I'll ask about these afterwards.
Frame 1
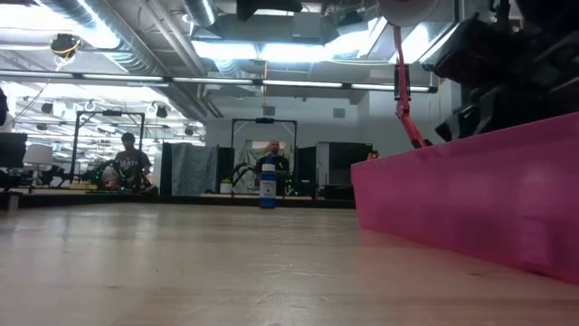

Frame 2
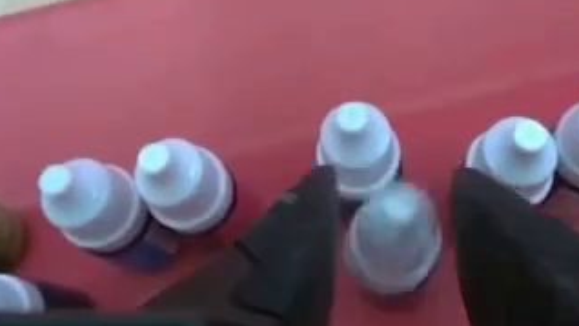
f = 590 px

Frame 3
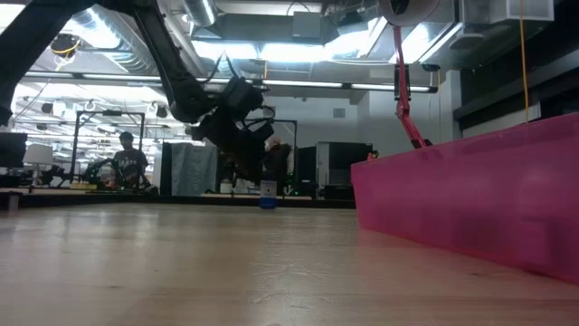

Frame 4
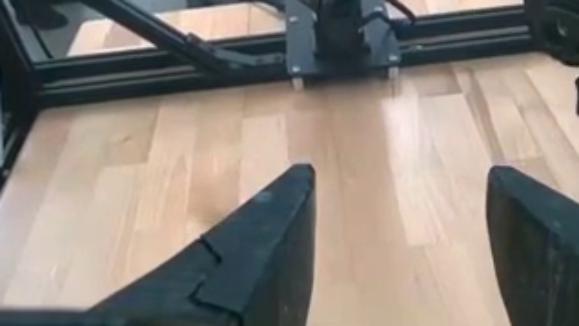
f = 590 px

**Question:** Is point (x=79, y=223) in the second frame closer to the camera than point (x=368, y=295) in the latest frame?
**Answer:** yes

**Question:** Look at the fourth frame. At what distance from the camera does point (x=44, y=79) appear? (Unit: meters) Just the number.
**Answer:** 0.699

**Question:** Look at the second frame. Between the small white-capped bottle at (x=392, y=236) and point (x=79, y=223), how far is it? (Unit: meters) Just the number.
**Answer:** 0.061

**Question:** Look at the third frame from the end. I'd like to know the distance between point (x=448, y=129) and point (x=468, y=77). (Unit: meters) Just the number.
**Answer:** 0.015

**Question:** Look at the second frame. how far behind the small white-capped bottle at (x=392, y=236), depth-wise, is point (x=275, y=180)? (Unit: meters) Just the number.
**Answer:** 0.042

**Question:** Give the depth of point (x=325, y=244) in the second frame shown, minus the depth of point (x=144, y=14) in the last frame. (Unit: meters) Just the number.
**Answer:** -0.530

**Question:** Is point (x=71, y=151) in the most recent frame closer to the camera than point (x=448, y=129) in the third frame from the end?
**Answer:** no

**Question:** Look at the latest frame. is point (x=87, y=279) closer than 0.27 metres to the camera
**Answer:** no

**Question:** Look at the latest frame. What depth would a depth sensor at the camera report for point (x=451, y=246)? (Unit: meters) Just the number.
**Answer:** 0.480

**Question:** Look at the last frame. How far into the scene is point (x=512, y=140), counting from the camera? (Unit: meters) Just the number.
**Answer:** 0.555

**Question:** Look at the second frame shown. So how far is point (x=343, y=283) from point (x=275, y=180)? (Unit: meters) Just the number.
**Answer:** 0.031

